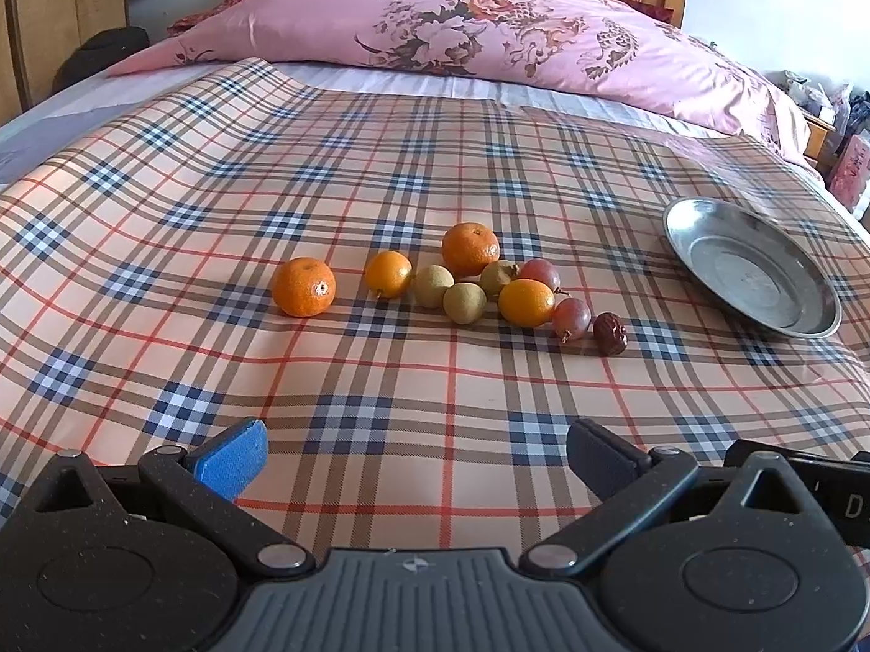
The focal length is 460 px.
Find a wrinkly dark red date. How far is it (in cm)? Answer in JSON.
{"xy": [609, 333], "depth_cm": 28.2}
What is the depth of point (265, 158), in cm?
47.8
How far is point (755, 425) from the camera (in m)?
0.220
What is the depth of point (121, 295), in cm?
29.2
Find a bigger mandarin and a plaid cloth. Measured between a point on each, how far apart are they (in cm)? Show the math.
Bigger mandarin: pixel (470, 248), depth ≈ 32.8 cm
Plaid cloth: pixel (384, 400), depth ≈ 23.7 cm
Gap across the image ≈ 10.6 cm
Depth gap = 32.8 - 23.7 = 9.1 cm
Distance = sqrt(gap across the image^2 + depth gap^2) = sqrt(10.6^2 + 9.1^2) = 14.0 cm
